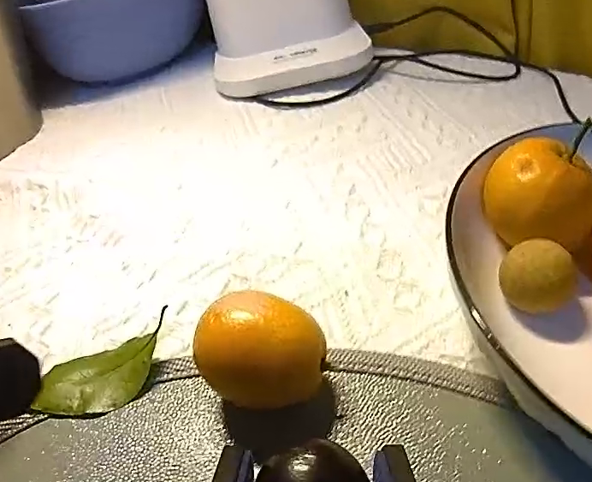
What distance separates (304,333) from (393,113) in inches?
7.34

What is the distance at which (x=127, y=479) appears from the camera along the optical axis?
0.14 meters

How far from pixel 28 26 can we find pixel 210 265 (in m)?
0.24

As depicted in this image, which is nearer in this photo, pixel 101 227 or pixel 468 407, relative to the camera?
pixel 468 407

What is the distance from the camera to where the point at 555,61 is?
1.070 feet

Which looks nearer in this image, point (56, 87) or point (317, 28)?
point (317, 28)

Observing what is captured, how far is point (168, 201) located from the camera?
0.791 ft

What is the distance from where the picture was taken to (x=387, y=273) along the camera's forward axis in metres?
0.19

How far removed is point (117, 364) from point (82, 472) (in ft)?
0.13

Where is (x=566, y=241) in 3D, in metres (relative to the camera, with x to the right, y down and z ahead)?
(0.090, -0.002, 0.160)

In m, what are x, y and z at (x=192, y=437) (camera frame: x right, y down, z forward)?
(-0.031, 0.056, 0.144)

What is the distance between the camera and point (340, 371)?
157 mm

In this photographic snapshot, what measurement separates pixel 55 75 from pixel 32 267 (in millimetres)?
242

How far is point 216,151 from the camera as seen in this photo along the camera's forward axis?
27.2 cm

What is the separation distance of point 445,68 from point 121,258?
0.738 feet

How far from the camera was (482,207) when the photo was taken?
180 mm

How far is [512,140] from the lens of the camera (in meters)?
0.20

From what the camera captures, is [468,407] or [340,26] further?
[340,26]

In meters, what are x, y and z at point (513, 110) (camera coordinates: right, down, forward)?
(0.125, -0.080, 0.284)

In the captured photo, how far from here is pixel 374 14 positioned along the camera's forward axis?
0.36m

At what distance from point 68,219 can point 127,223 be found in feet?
0.12

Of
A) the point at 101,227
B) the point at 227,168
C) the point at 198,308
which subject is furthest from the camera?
the point at 227,168

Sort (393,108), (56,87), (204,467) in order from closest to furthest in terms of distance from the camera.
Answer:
(204,467)
(393,108)
(56,87)
